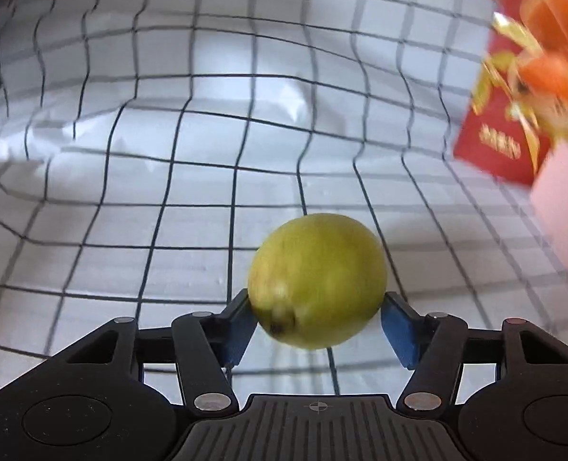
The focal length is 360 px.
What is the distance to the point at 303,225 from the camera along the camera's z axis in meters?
0.133

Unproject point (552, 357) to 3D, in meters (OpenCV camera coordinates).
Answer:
(0.067, 0.034, 0.067)

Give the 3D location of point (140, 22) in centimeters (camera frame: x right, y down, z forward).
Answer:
(-11.7, -16.1, 23.0)

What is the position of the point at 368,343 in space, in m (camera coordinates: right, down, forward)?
(0.041, 0.056, 0.168)

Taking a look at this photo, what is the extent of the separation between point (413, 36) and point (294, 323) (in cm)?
29.2

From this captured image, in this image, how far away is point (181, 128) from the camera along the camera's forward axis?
0.774 ft

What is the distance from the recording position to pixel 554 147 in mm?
247

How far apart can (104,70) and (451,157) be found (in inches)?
12.72

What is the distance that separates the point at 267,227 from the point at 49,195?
6.40 inches

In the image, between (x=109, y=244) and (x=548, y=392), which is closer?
(x=548, y=392)

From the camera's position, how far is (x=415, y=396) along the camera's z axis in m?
0.062

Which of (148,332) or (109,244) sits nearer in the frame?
(148,332)

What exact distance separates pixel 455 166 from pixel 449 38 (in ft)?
0.423

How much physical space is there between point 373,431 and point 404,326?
0.065m

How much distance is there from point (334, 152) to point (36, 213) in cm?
22.9

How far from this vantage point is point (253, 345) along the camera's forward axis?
0.164 meters

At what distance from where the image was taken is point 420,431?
0.051 meters

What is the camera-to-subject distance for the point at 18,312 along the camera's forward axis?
0.510 feet

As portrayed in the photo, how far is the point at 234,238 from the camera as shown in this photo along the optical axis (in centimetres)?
21.5

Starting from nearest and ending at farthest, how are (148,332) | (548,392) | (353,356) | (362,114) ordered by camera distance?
(548,392), (148,332), (353,356), (362,114)

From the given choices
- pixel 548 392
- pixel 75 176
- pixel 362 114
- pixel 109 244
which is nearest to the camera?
pixel 548 392

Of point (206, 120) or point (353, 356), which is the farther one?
point (206, 120)

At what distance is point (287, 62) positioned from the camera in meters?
0.248
